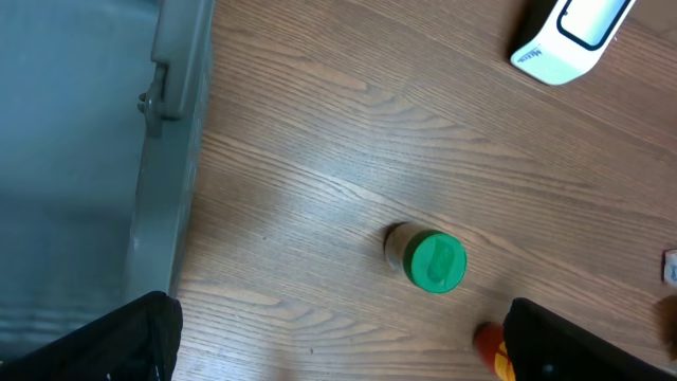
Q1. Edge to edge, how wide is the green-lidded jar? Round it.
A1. 0.06 m.

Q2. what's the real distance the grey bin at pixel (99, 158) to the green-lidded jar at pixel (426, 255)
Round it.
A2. 0.36 m.

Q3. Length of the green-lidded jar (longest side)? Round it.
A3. 0.10 m.

